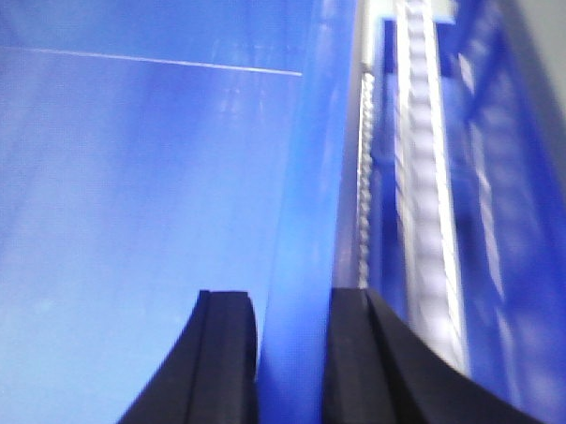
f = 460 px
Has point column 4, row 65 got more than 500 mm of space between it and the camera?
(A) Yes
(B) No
B
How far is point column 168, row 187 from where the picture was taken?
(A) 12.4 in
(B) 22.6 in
A
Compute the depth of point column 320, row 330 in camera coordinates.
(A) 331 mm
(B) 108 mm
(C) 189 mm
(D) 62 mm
B
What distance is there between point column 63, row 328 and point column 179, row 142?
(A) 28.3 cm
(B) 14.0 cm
B
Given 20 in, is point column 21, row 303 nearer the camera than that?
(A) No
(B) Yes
B
